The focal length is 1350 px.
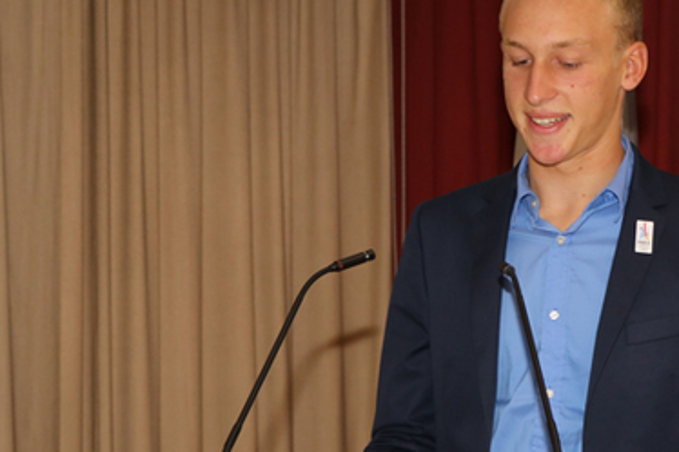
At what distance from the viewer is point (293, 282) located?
395cm

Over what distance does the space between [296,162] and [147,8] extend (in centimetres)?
64

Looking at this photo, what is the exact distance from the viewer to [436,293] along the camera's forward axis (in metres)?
1.90

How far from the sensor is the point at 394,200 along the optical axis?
4.26 meters

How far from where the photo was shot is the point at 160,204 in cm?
367

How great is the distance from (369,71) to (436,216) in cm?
226

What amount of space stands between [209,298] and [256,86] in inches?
25.0

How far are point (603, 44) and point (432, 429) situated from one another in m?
0.60

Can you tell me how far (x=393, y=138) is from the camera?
14.0 ft

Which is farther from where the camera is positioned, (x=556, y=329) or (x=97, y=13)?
(x=97, y=13)

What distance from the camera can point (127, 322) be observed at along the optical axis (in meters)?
3.58

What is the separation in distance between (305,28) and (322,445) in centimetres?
123

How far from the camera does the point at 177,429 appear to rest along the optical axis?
3.61 meters

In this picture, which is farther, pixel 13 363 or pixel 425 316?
pixel 13 363

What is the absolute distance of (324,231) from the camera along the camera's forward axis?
4.04m

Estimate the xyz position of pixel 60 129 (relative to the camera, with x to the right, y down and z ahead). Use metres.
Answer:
(-0.69, -0.24, 3.44)

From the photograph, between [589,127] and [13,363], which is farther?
[13,363]

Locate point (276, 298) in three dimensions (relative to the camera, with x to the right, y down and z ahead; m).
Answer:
(-0.18, 0.21, 3.88)

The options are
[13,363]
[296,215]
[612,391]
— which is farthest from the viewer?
[296,215]

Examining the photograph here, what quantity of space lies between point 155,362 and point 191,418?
178 millimetres

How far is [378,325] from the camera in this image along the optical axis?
4101 millimetres

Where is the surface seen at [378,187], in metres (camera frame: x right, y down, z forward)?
(0.12, -0.12, 4.20)

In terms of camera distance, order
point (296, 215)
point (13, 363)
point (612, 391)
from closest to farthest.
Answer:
point (612, 391), point (13, 363), point (296, 215)
